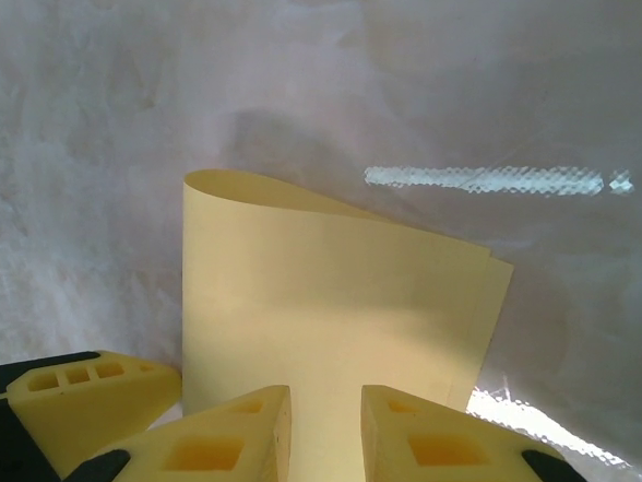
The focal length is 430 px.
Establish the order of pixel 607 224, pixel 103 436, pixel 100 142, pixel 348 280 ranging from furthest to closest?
pixel 100 142 > pixel 103 436 > pixel 348 280 > pixel 607 224

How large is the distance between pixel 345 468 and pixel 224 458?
0.071 m

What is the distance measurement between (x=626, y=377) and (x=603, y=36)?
6.3 centimetres

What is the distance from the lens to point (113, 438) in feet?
0.536

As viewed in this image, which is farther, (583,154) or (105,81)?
(105,81)

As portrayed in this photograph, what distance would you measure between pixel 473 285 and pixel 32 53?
242 mm

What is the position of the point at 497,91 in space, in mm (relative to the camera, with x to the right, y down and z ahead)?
(36, -30, 86)

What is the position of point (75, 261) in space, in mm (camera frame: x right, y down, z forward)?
(-135, 11, 235)

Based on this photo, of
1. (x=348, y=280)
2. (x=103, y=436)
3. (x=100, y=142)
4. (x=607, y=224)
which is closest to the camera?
(x=607, y=224)

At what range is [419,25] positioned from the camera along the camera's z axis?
0.093 metres

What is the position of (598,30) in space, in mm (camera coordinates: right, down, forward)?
(48, -37, 74)

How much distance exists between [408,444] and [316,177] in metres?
0.073

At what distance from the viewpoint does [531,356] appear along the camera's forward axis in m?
0.092

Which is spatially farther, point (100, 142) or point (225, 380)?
point (100, 142)

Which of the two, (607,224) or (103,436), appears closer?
(607,224)

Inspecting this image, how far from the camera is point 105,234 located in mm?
206

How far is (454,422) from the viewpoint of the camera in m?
0.071

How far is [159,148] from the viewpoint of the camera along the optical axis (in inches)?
6.43

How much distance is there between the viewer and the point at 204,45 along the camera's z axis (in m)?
0.137

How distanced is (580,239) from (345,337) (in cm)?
6.0

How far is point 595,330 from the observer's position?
0.083 m

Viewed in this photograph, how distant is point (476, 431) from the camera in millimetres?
68

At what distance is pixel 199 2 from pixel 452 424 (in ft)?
0.449
